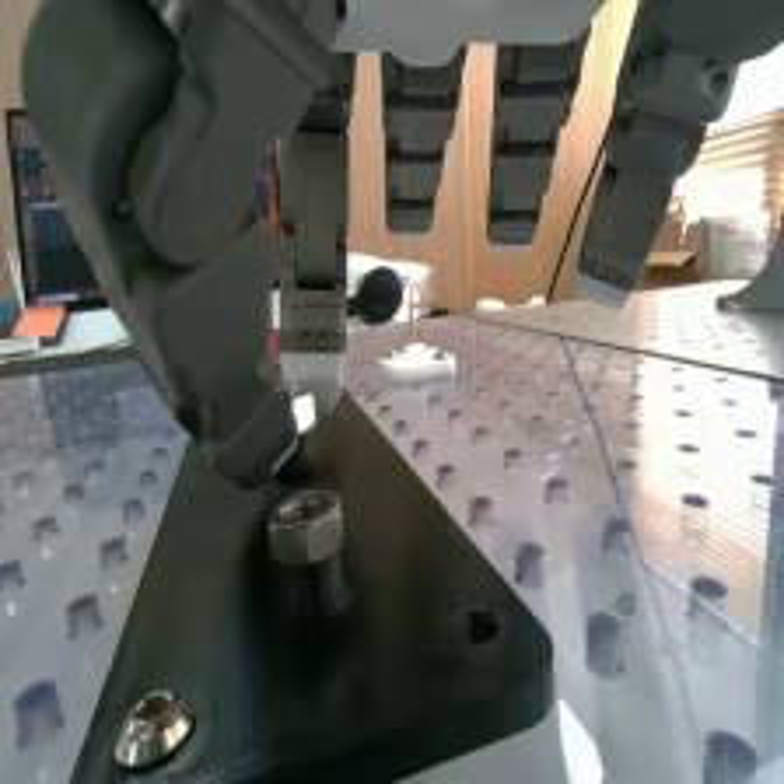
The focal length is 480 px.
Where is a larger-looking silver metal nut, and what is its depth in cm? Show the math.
Pixel: (306, 526)
Endpoints: (306, 491), (306, 565)
Apparent span = 565 - 491 = 74 px
Real span ≈ 1.3 cm
Distance from the camera = focal length * real span / apparent span = 480 * 1.3 / 74 = 8.4 cm
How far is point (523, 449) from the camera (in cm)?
16.9
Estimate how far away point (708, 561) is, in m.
0.103
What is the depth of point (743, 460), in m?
0.146
